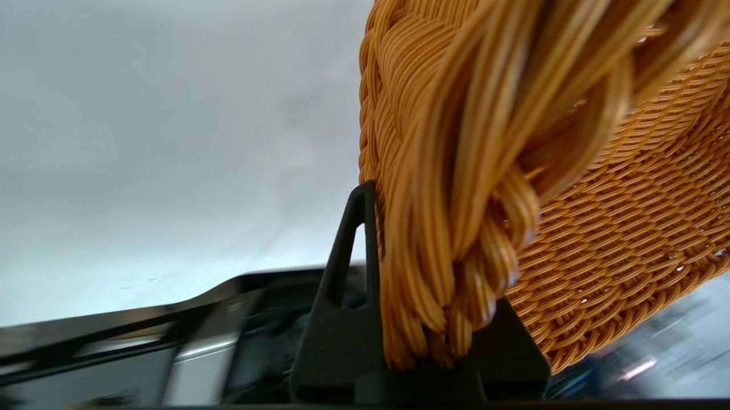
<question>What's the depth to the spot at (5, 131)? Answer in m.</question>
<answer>0.184</answer>
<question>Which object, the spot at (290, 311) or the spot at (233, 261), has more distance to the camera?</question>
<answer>spot at (290, 311)</answer>
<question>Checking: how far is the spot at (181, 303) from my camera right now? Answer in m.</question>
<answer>0.336</answer>
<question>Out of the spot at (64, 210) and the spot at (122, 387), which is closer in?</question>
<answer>spot at (64, 210)</answer>
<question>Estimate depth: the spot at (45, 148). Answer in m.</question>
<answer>0.197</answer>
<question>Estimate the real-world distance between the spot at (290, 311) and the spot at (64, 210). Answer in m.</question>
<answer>0.265</answer>
